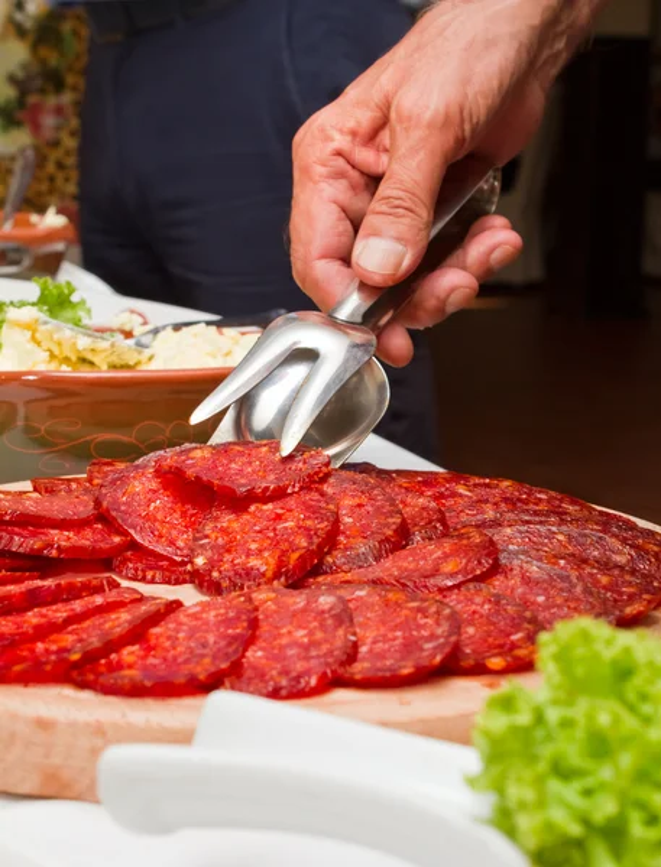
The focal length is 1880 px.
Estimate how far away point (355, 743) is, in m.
0.59
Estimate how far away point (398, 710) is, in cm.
68.3
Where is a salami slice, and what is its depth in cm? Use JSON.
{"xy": [425, 565], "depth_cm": 76.4}
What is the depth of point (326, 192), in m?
1.05
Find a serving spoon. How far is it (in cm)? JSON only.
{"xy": [340, 347], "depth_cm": 86.4}
